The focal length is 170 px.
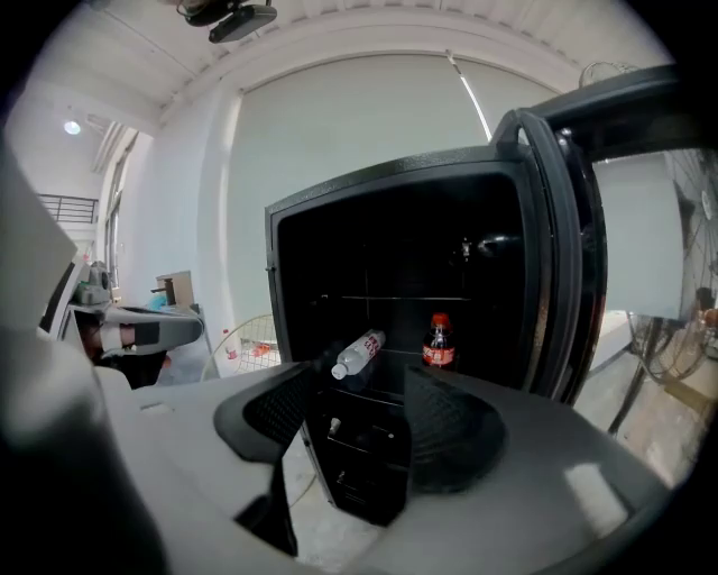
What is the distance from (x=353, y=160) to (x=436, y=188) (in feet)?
2.67

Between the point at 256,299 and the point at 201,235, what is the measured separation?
1.739 ft

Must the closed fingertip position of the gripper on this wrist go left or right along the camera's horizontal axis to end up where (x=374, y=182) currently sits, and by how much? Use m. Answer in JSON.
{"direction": "right", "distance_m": 0.029}

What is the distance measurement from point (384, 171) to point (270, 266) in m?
0.23

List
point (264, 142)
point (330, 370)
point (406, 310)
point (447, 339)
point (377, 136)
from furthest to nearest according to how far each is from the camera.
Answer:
point (264, 142) → point (377, 136) → point (406, 310) → point (330, 370) → point (447, 339)

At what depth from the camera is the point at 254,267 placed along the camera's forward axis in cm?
95.8

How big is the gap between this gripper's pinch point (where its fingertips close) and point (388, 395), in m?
0.52

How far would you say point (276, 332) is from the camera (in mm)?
287

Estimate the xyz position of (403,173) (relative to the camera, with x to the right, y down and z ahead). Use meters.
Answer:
(0.053, -0.121, 0.168)

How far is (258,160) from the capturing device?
0.88 m

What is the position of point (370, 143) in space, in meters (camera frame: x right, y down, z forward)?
(0.080, -0.723, 0.742)

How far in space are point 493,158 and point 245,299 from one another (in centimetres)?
124.7

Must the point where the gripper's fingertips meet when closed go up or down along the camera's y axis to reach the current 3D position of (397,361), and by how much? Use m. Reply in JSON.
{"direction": "down", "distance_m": 0.194}

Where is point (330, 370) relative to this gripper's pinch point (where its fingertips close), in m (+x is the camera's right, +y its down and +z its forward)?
(-0.052, 0.154, 0.267)

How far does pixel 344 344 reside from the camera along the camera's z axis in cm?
43.3

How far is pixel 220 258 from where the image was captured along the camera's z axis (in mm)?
951

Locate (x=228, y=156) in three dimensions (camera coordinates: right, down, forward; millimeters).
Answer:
(-944, -933, 917)

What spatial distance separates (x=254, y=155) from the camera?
88.1 centimetres

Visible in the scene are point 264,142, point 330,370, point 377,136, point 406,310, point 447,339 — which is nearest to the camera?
point 447,339

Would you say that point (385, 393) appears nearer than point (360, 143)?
Yes

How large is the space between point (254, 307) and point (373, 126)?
49.82 inches

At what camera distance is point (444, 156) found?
0.473ft

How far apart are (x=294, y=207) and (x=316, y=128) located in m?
0.98

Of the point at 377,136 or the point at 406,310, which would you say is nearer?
the point at 406,310

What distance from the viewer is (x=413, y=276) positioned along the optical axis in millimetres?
473

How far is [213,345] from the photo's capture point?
0.83 m

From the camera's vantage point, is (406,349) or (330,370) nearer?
(330,370)
